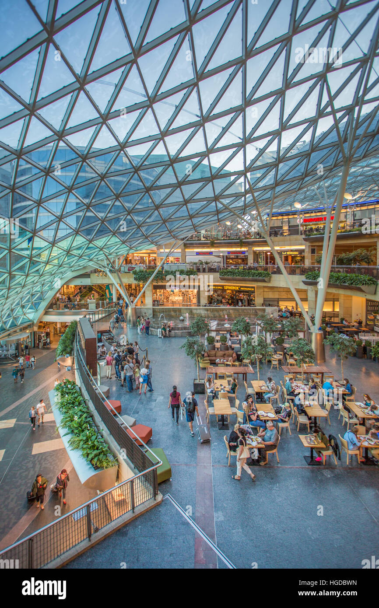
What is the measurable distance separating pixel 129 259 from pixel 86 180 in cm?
4451

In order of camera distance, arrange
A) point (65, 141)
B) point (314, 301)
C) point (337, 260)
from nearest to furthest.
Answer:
point (65, 141), point (337, 260), point (314, 301)

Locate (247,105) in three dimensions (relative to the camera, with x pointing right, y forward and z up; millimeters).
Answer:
(3234, 16312, 10985)

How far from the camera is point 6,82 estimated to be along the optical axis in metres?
9.93

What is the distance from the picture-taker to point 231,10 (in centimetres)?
1097

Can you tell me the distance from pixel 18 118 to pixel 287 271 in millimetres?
35947

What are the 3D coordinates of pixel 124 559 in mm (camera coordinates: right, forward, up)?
(-1368, 6164, -5341)

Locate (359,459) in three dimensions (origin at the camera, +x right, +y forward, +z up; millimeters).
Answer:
(5888, 10180, -5359)

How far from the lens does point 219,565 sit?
608 cm

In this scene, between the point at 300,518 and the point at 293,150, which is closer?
the point at 300,518

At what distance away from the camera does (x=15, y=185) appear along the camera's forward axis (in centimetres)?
1567

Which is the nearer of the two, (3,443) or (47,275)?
(3,443)

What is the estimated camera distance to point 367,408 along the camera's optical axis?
42.3 feet

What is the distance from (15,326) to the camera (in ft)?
144

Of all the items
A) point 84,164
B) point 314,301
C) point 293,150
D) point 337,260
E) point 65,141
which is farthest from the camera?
point 314,301

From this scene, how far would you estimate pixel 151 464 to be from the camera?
811 cm

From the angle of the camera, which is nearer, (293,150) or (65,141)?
(65,141)

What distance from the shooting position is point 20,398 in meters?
22.9

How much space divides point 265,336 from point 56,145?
20.1 metres

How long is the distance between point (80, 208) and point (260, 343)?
53.9 ft

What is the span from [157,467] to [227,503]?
230cm

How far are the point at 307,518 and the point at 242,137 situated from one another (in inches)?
789

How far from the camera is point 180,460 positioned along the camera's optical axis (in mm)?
10641
